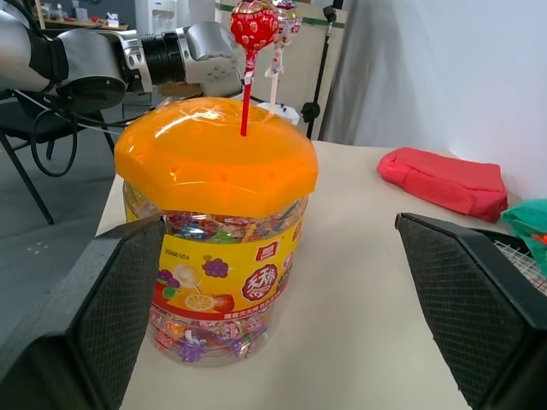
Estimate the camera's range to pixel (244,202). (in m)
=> 0.195 m
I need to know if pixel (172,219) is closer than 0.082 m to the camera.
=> No
